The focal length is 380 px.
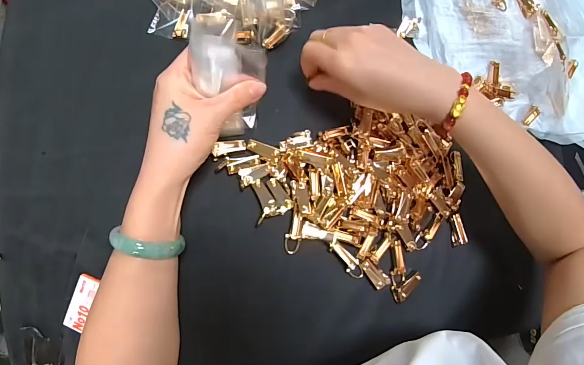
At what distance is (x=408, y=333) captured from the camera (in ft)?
1.083

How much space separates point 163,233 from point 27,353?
20.1 centimetres

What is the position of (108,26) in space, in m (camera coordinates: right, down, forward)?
(-0.176, -0.169, 0.332)

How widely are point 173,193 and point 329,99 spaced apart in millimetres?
197

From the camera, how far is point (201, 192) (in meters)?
0.328

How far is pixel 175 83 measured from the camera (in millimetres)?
267

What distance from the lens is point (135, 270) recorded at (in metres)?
0.256

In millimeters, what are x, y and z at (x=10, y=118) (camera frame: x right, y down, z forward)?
(-279, -78, 304)

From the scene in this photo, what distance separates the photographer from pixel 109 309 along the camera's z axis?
24.5 centimetres

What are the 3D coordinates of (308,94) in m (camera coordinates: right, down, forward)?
(0.019, -0.088, 0.376)

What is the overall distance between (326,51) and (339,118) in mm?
106

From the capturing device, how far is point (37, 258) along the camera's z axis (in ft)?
0.950

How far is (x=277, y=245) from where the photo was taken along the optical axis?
1.083 feet

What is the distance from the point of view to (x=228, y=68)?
0.278 metres

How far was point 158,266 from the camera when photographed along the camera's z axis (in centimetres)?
26.9
